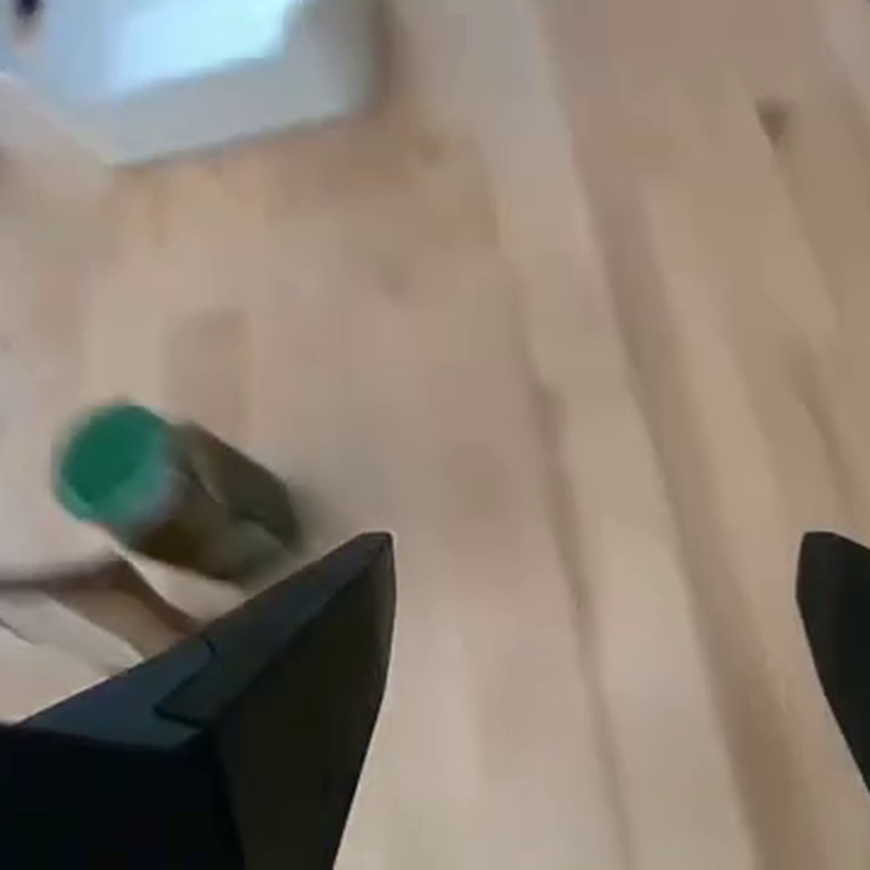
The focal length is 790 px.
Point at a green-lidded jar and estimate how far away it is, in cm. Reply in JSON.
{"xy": [153, 479], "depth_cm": 26.4}
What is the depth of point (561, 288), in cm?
37.9
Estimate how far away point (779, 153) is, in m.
0.381
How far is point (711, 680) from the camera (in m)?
0.307
